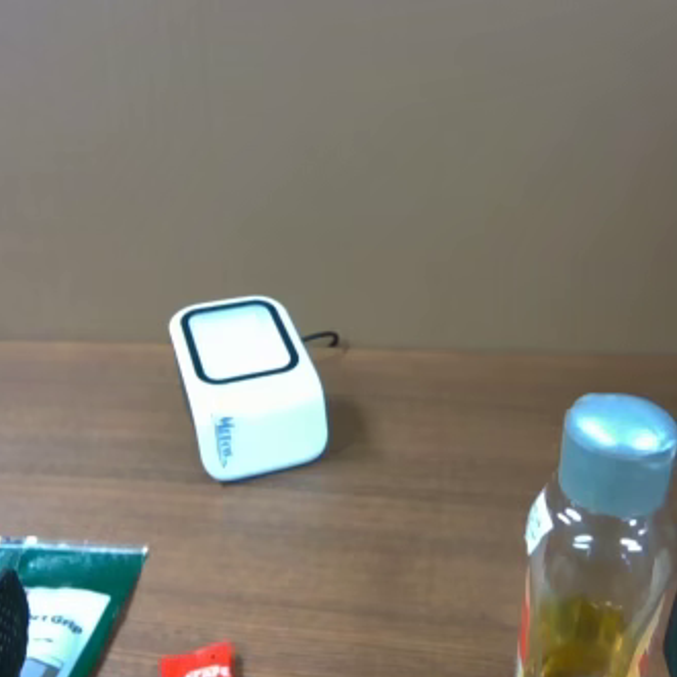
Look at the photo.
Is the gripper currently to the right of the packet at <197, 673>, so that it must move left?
Yes
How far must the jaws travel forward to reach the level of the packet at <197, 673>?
Approx. 5.5 in
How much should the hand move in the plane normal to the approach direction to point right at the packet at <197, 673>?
2.7 in left and 6.9 in down
